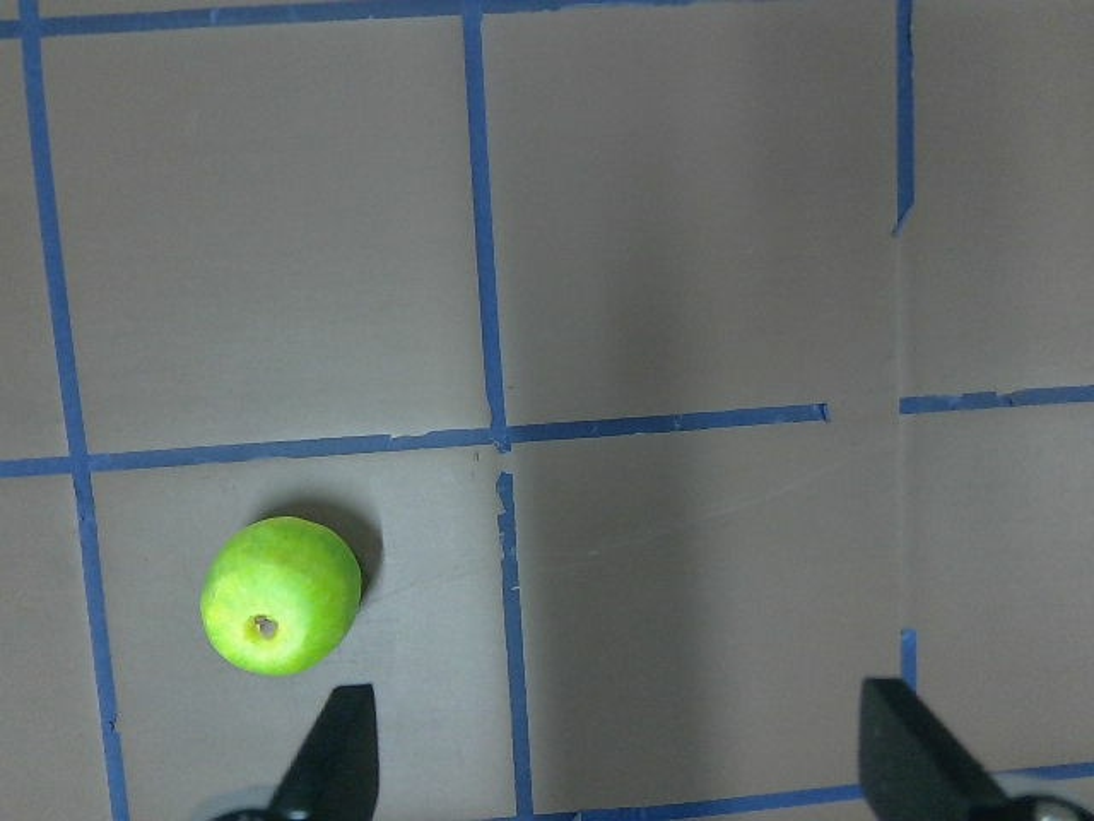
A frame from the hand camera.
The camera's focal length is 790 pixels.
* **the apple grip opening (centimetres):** 7.8
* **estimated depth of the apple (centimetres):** 40.2
